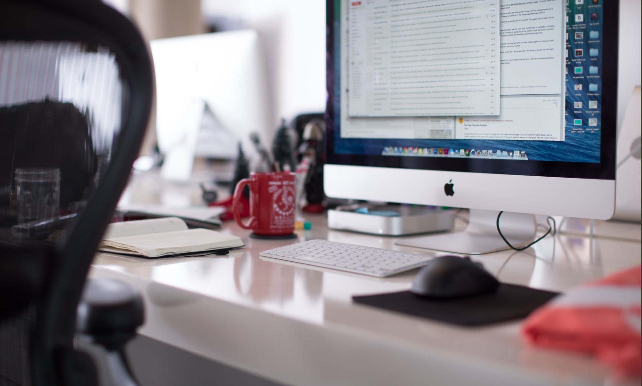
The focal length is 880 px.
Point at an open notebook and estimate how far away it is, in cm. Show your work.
Position in the image: (162, 237)
Edge pixels: (105, 236), (242, 241)
Size in pixels = sqrt((242 - 105)**2 + (241 - 236)**2) = 137 px
Real size ~ 21.2 cm
Depth = focal length * real size / size in pixels = 880 * 21.2 / 137 = 136.2 cm
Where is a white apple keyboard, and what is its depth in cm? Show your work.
Position in the image: (349, 257)
Edge pixels: (260, 252), (430, 259)
Size in pixels = sqrt((430 - 260)**2 + (259 - 252)**2) = 170 px
Real size ~ 23.8 cm
Depth = focal length * real size / size in pixels = 880 * 23.8 / 170 = 123.2 cm
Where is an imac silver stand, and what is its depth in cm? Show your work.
Position in the image: (481, 233)
Edge pixels: (395, 243), (536, 225)
Size in pixels = sqrt((536 - 395)**2 + (243 - 225)**2) = 142 px
Real size ~ 23.0 cm
Depth = focal length * real size / size in pixels = 880 * 23.0 / 142 = 142.5 cm
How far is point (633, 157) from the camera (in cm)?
163.1
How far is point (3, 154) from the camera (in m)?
1.003
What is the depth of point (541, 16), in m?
1.297
